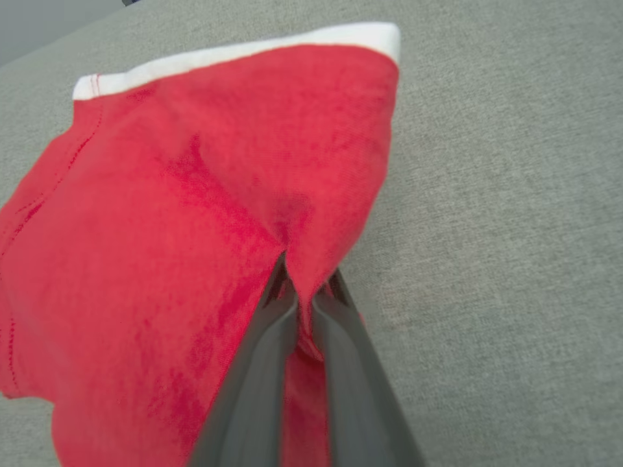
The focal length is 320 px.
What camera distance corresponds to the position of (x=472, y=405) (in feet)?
0.40

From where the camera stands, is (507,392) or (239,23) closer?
(507,392)

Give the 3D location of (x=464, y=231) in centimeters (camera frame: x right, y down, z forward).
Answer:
(6.5, -0.1, 13.9)

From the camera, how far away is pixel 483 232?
0.452 ft

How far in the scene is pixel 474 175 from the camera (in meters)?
0.15

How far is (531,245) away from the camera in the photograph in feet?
0.44

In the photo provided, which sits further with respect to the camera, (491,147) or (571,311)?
(491,147)

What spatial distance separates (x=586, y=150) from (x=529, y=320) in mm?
79

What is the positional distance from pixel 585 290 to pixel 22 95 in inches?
13.83

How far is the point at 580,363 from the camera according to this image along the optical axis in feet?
0.40

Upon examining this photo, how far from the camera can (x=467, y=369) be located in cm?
12.4

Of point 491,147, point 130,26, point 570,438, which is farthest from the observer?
point 130,26

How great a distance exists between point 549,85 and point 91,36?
294 millimetres

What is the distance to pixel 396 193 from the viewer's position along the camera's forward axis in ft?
0.49

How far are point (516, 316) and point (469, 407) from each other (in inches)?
1.53

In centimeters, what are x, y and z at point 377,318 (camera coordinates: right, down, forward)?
(2.7, 3.5, 13.3)

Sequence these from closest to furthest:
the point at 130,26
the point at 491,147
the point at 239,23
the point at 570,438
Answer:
the point at 570,438 < the point at 491,147 < the point at 239,23 < the point at 130,26

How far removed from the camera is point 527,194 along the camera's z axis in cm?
14.0

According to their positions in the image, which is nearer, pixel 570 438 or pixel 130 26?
pixel 570 438

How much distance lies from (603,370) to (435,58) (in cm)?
15.6

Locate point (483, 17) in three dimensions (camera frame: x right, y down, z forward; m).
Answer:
(0.092, -0.116, 0.173)

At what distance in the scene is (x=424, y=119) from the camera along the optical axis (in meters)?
0.16

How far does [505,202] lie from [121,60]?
0.24m
